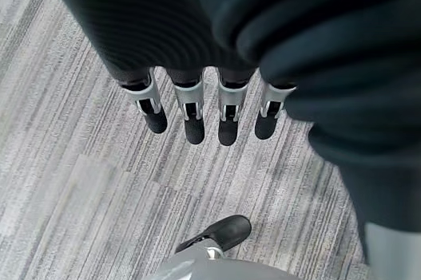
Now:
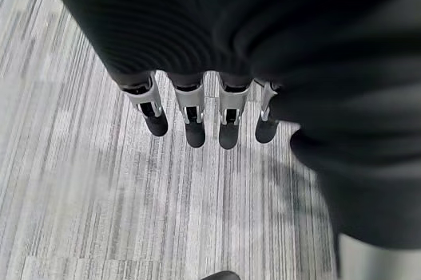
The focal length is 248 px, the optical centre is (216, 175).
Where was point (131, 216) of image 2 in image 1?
[179, 147]
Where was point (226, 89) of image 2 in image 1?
on the gripper
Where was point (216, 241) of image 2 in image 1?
[256, 196]
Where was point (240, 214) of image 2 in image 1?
[289, 178]
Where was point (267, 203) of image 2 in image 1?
[321, 174]
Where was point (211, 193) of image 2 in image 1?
[265, 147]
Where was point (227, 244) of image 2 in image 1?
[267, 203]
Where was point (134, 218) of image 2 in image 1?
[182, 150]
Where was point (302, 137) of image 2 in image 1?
on the gripper
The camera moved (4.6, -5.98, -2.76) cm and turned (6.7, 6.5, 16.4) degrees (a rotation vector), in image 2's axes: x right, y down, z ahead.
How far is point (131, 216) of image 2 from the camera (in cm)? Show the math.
Same point in image 1: (179, 147)
Lens distortion: small
Corrected for the turn = (179, 147) rotated by (-6.7, -6.5, -16.4) degrees = (148, 191)
Shift in y = 191 − 216 = -25 px
Pixels from centre = 191 − 175 = 16 px
Depth = (focal length × move down − pixels from centre × move ahead) / shift = (248 × (-5.98) − 16 × (-2.76)) / (-25) = (-1483.04 − (-44.16)) / (-25) = -1438.88 / (-25) = 57.6 cm
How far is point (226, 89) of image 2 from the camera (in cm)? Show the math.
Same point in image 1: it moves with the camera, so can't triangulate
Estimated depth ≈ 12.3 cm
